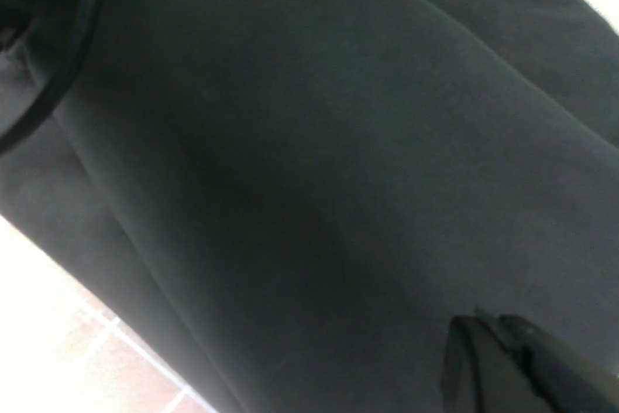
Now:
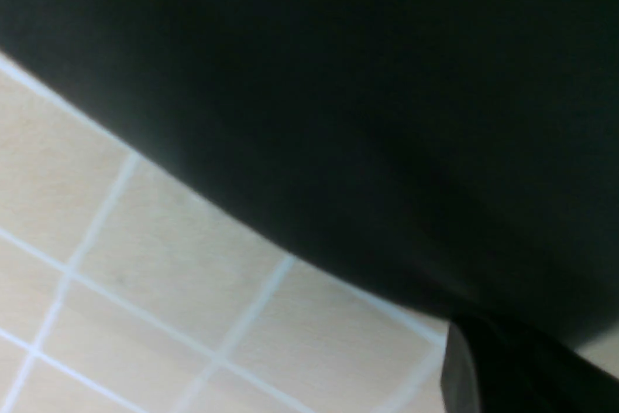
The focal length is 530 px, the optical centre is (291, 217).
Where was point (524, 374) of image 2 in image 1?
on the gripper
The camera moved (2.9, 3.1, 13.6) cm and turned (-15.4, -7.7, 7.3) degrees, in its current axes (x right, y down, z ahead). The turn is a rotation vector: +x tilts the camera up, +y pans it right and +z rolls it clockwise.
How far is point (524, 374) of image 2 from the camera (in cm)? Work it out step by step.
Same point in image 1: it moves with the camera, so can't triangulate
Estimated depth ≈ 9.1 cm
